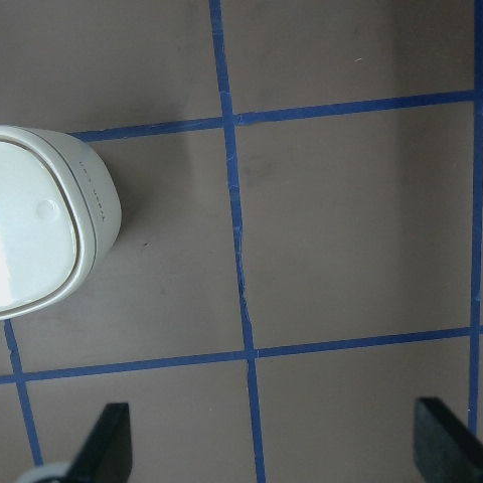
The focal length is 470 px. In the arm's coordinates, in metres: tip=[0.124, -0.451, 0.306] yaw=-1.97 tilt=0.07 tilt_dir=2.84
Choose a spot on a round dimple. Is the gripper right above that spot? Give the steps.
Round dimple: pixel (47, 210)
Going straight down, the gripper lands at: (245, 249)
Offset right in the image ~ -0.135 m
Offset up in the image ~ 0.056 m
Image right, in the arm's axes = (cos(yaw), sin(yaw)) = (cos(-1.97), sin(-1.97)) = (-0.389, -0.921)
Image up, in the arm's axes = (-sin(yaw), cos(yaw)) = (0.921, -0.389)
Move = offset right * image right + offset up * image up = -0.135 * (-0.389, -0.921) + 0.056 * (0.921, -0.389) = (0.104, 0.103) m
Goal = tip + move = (0.124, -0.451) + (0.104, 0.103) = (0.228, -0.348) m
Distance to move = sqrt(0.104**2 + 0.103**2) = 0.146 m
Lined up (within 0.02 m)? 0.146 >= 0.02, so no
